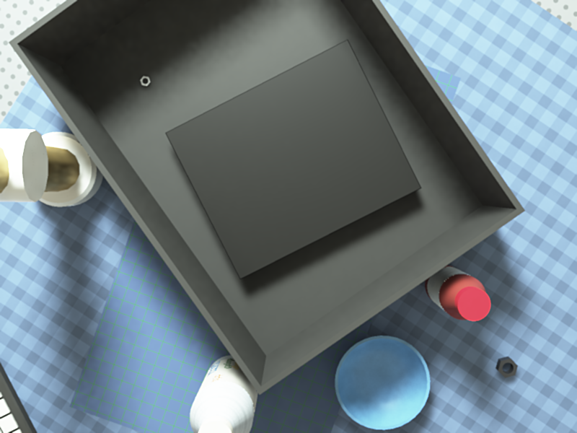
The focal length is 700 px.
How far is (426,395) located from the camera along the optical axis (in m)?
0.741

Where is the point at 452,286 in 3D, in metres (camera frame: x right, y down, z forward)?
(0.158, 0.067, 0.668)

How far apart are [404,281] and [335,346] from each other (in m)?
0.143

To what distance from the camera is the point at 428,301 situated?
767 millimetres

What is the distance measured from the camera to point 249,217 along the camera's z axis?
0.735 meters

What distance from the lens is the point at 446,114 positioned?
654 mm

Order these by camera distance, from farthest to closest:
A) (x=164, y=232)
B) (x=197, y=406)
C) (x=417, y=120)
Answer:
(x=417, y=120) → (x=164, y=232) → (x=197, y=406)

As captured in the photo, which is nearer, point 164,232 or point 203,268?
point 164,232

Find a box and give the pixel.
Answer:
[293, 159]

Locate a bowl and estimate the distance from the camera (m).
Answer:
[382,382], 0.767 m

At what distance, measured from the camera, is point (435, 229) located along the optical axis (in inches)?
29.91

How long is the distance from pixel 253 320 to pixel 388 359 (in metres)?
0.154

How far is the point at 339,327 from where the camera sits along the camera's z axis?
663mm

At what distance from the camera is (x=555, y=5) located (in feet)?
4.492

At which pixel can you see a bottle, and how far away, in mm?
(458, 294), 649 mm

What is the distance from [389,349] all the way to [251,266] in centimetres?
17.8

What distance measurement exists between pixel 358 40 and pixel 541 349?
393mm

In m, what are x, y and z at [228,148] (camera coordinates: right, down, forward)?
(-0.063, -0.072, 0.731)

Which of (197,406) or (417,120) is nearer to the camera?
(197,406)

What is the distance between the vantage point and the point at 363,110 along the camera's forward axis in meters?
0.728

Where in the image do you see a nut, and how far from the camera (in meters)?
[510, 371], 0.764 meters
